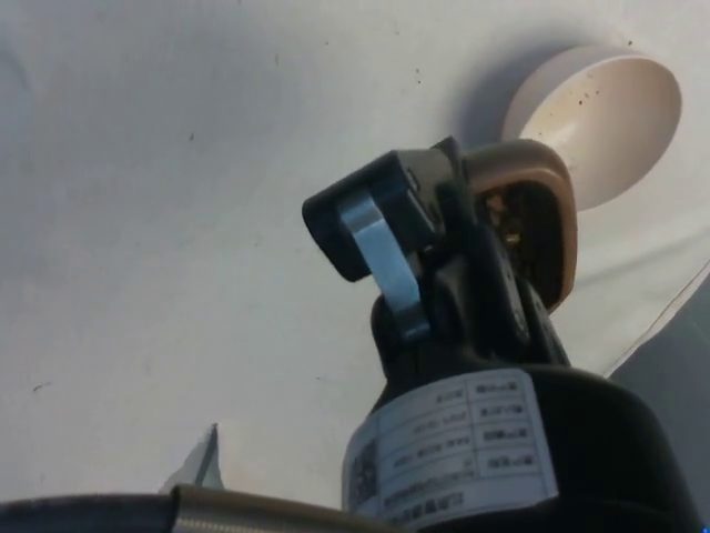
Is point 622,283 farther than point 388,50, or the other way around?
point 622,283

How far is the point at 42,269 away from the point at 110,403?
0.156 meters

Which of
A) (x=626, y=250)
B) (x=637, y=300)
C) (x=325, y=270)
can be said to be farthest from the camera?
(x=637, y=300)

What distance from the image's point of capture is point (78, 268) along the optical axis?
18.19 inches

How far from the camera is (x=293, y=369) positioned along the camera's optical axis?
60.0 cm

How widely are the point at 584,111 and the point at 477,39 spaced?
106mm

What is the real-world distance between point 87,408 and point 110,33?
1.056 ft

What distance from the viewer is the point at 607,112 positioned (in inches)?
18.81

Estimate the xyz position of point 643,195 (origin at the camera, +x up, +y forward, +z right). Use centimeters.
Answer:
(6.9, 56.8, 24.0)

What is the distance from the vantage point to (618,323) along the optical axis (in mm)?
691

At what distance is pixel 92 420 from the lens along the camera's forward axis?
573 mm

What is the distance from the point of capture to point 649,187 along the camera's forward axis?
1.845 feet

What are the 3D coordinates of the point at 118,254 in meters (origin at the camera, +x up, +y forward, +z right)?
(0.016, 0.463, -0.163)

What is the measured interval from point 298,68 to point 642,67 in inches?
8.39

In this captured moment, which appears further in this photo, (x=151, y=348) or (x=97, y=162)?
(x=151, y=348)

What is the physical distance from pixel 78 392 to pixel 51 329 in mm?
76

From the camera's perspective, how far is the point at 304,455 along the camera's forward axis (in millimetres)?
704

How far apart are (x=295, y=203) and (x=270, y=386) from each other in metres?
0.206

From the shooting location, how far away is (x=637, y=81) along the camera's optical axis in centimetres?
44.5

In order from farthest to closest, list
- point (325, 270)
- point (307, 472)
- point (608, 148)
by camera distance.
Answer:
point (307, 472) → point (325, 270) → point (608, 148)

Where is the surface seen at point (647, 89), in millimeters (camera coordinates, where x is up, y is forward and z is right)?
(123, 445, 189)

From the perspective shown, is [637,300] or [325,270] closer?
[325,270]

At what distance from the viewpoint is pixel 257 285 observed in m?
0.518
